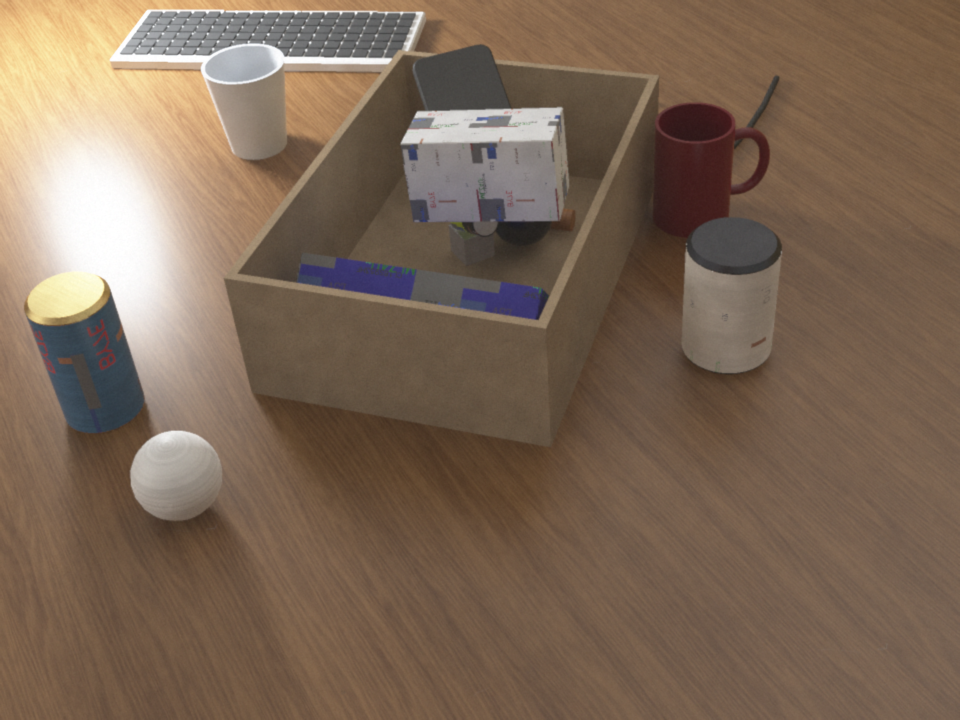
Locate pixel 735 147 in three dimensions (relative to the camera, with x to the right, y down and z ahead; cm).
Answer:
(26.0, -21.6, 130.8)

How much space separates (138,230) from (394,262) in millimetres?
271

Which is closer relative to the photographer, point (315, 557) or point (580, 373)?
point (315, 557)

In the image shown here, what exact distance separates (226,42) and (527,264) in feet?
1.873

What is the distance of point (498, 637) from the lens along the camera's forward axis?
870 millimetres

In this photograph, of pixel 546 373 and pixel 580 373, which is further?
pixel 580 373

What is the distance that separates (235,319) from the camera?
1025 mm

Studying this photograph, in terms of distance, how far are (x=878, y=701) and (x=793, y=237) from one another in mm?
503

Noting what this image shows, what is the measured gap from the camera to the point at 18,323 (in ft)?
3.839

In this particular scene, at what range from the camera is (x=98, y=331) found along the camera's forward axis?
3.247ft

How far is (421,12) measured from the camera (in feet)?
5.136

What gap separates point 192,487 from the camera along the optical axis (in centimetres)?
93.3

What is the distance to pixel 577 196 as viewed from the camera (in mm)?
1261

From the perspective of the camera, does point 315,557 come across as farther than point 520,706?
Yes

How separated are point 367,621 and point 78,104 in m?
0.846

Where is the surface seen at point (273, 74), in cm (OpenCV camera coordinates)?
(-20.8, -28.8, 129.9)

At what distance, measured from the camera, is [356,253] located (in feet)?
3.980
